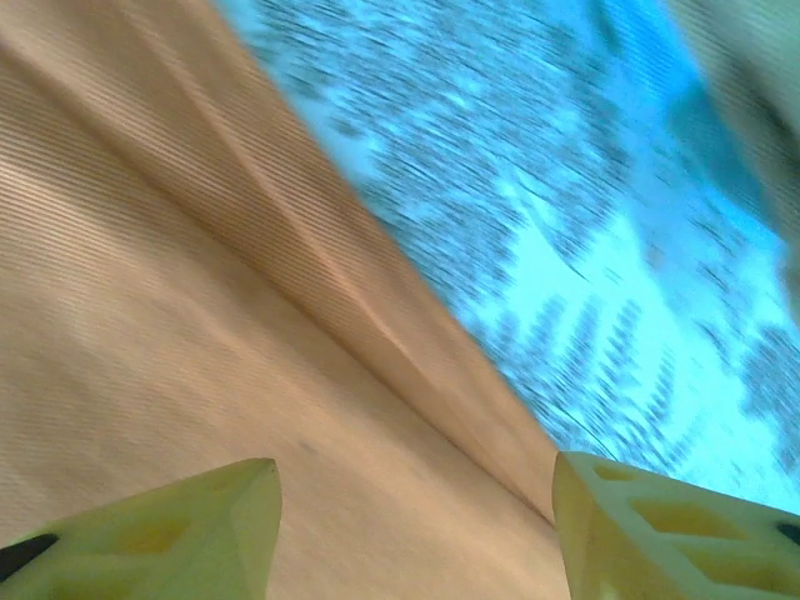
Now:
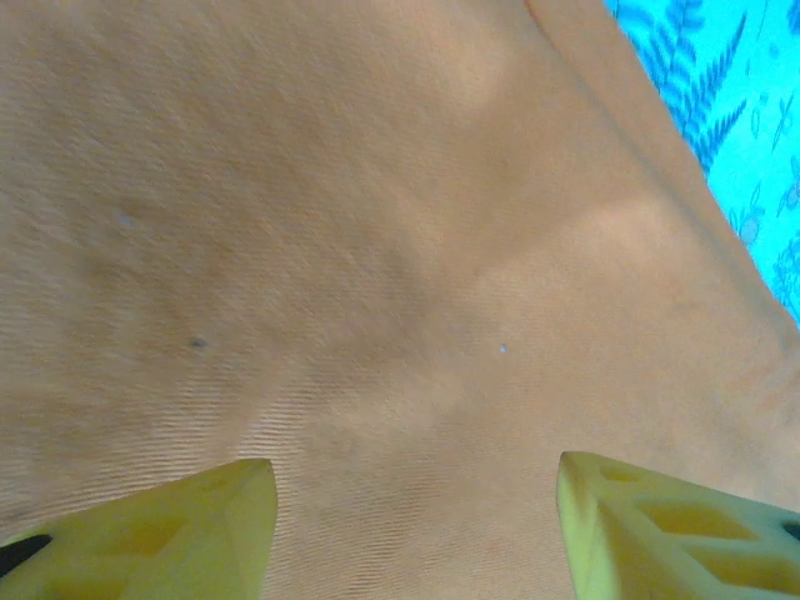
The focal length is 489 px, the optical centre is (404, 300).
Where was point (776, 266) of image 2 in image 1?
hidden
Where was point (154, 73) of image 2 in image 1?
[301, 478]
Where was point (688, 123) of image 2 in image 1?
hidden
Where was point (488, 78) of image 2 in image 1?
[508, 466]
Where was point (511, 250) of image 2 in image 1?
[504, 575]
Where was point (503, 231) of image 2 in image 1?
[500, 562]
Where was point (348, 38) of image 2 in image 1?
[421, 450]
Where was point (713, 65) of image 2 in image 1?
[678, 443]
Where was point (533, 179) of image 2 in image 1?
[529, 526]
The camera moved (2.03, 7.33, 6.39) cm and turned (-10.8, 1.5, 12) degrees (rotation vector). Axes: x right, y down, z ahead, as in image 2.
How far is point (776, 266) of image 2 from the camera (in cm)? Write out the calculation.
Same point in image 1: hidden, so can't triangulate
Depth by eye ~ 20.8 cm
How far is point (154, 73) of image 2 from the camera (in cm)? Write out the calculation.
Same point in image 1: (301, 478)
Lens distortion: small
Without the rotation = (301, 478) rotated by (10.8, -1.5, -12) degrees = (321, 398)
Parallax in y = 398 - 73 = 325 px
Pixels from centre = 398 - 300 = 98 px
Depth = (focal length * move down - pixels from centre * move ahead) / parallax = (489 * 7.33 - 98 * 6.39) / 325 = (3584.37 - 626.22) / 325 = 2958.15 / 325 = 9.1 cm
